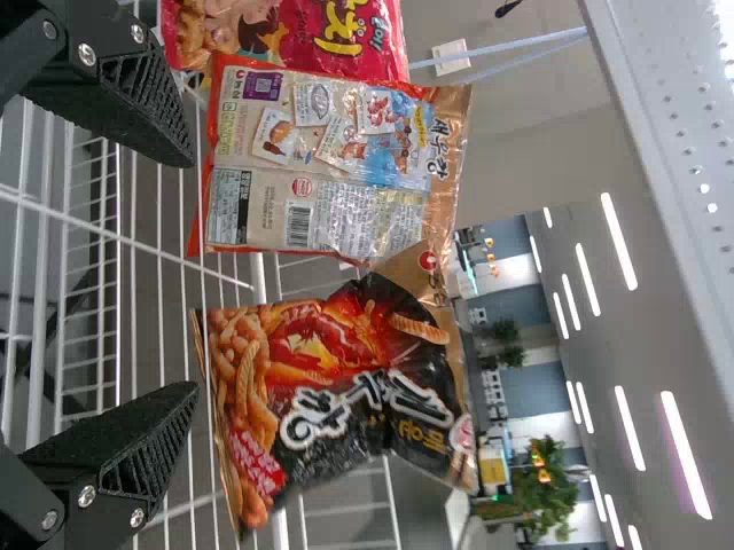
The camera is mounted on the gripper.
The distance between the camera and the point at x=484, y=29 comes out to 156.2 centimeters.
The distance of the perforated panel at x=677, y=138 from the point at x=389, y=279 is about 25.1 centimeters.
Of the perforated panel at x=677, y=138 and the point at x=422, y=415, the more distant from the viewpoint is the perforated panel at x=677, y=138.
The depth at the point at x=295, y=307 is 32.4 centimeters.
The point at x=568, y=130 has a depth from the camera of 147.5 centimeters.
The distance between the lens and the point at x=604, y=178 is 185.1 centimeters.
